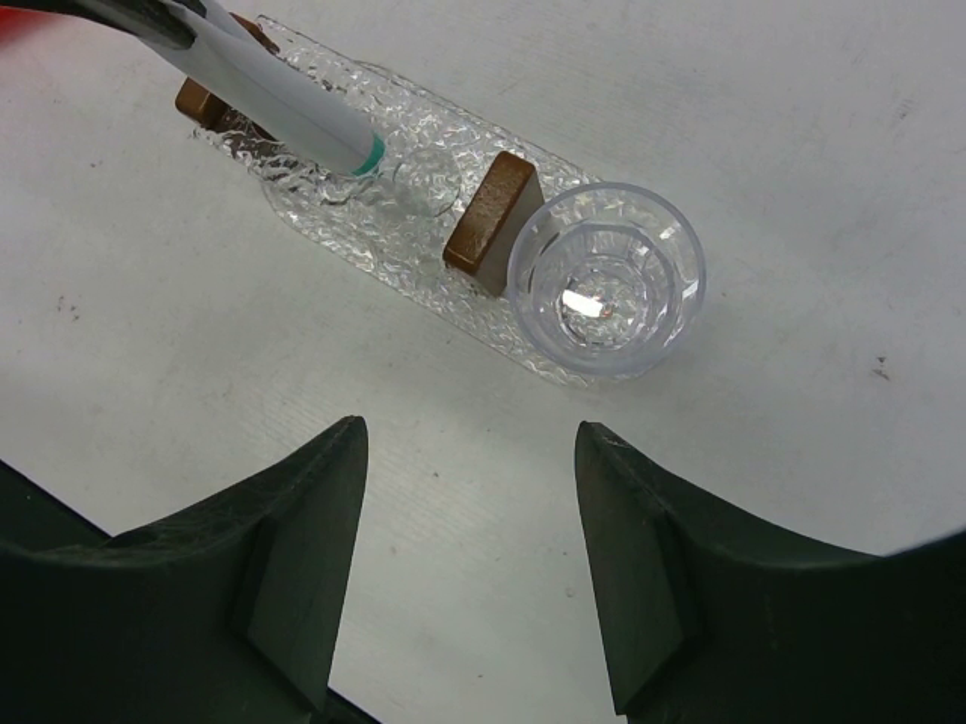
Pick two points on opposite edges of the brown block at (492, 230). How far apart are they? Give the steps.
Actual span ≈ 5.8 cm
Opposite edges: (470, 275), (527, 162)
Span in pixels = √((527 − 470)² + (275 − 162)²) = 127 px
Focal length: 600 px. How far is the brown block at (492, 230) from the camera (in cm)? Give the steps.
Distance = focal length × actual span / span in pixels = 600 × 5.8 / 127 = 27.4 cm
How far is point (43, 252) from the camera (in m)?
0.418
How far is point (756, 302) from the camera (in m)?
0.328
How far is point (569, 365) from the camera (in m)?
0.257
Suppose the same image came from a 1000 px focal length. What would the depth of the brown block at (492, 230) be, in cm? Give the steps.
Distance = focal length × actual span / span in pixels = 1000 × 5.8 / 127 = 45.7 cm
